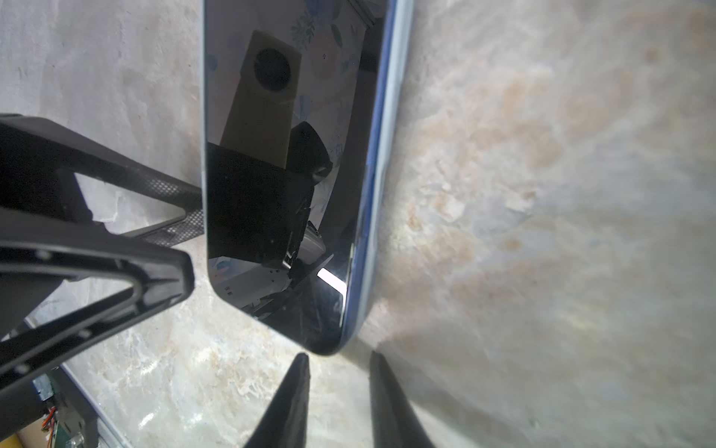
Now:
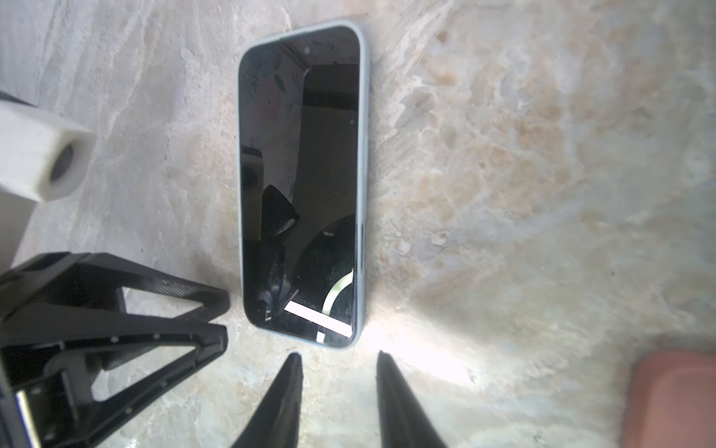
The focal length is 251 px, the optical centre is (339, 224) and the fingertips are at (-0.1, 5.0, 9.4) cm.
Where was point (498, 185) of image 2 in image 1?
[677, 102]
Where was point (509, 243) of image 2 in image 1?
[670, 221]
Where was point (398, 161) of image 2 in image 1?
[466, 51]
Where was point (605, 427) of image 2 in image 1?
out of view
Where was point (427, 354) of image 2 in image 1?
[465, 374]
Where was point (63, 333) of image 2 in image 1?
out of view
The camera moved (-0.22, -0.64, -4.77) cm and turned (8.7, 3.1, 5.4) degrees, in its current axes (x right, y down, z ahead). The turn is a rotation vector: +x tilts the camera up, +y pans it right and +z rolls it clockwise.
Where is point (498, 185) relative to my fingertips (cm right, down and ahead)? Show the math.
Match in image 1: (677, 102)
Lens distortion: small
Without the rotation = (677, 102) rotated by (-8.7, -3.1, -5.4) degrees = (613, 126)
Shift in x = 613 - 498 = 115 px
Pixels from centre = 613 - 339 = 274 px
Depth = (focal length * move right - pixels from centre * move ahead) / shift = (251 * (-0.22) - 274 * (-4.77)) / 115 = (-55.22 - (-1306.98)) / 115 = 1251.76 / 115 = 10.9 cm
Right of the camera = (x - centre x) * depth / focal length = (498 - 339) * 10.9 / 251 = 6.9 cm
Down from the camera = (y - centre y) * depth / focal length = (185 - 224) * 10.9 / 251 = -1.7 cm
From the fingertips = (right, down, depth) - fingertips = (6.9, -1.7, 10.9) - (-0.1, 5.0, 9.4) = (7.0, -6.7, 1.5) cm
Would closing now pinch that exact spot? no
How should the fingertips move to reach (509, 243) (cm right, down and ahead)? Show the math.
Match in image 1: (670, 221)
Lens distortion: small
Without the rotation = (670, 221) rotated by (-8.7, -3.1, -5.4) degrees = (636, 230)
Shift in x = 636 - 509 = 127 px
Pixels from centre = 636 - 339 = 297 px
Depth = (focal length * move right - pixels from centre * move ahead) / shift = (251 * (-0.22) - 297 * (-4.77)) / 127 = (-55.22 - (-1416.69)) / 127 = 1361.47 / 127 = 10.7 cm
Right of the camera = (x - centre x) * depth / focal length = (509 - 339) * 10.7 / 251 = 7.2 cm
Down from the camera = (y - centre y) * depth / focal length = (243 - 224) * 10.7 / 251 = 0.8 cm
From the fingertips = (right, down, depth) - fingertips = (7.2, 0.8, 10.7) - (-0.1, 5.0, 9.4) = (7.3, -4.2, 1.3) cm
Would closing now pinch that exact spot? no
